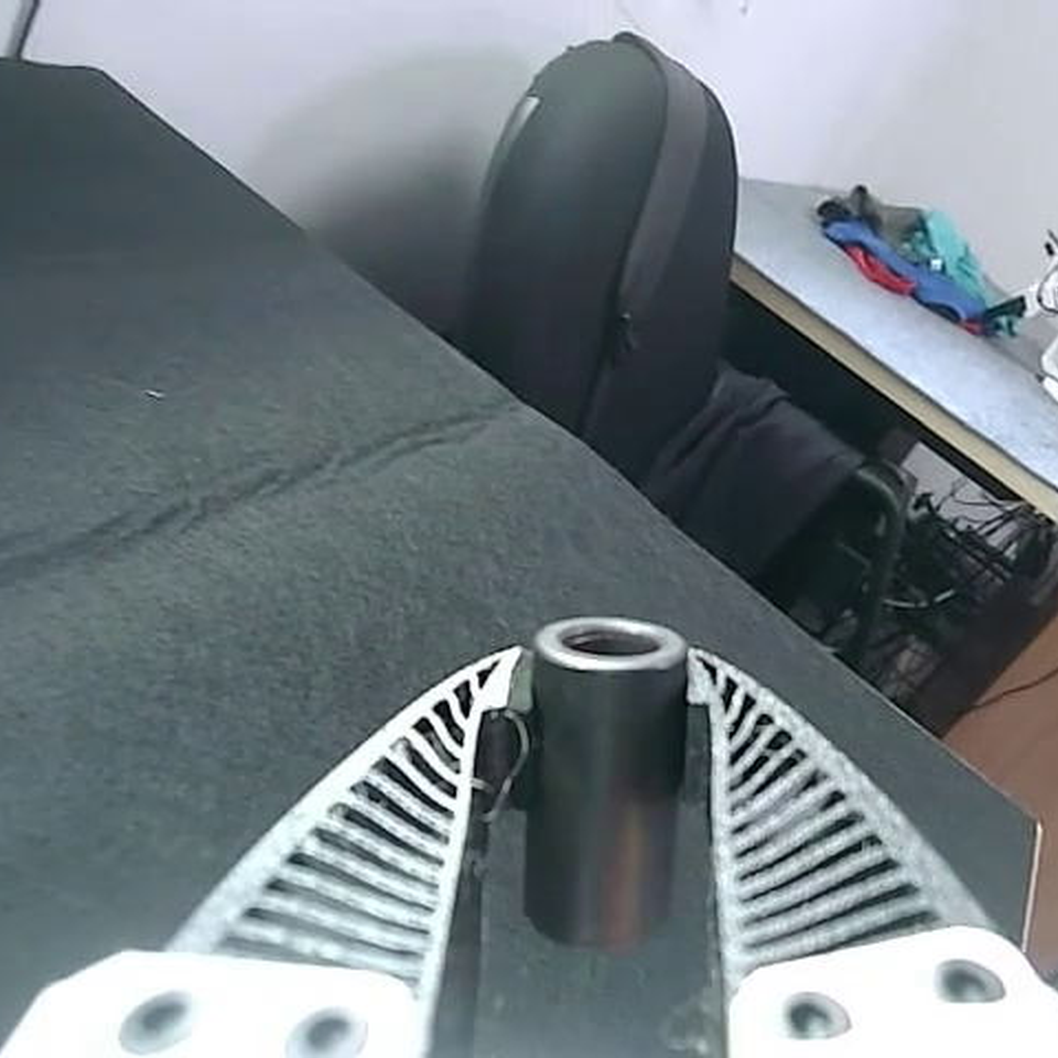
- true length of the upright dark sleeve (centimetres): 4.0
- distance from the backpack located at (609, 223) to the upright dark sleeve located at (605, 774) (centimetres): 53.2
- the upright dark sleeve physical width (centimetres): 1.9
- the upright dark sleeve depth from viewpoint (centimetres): 11.9
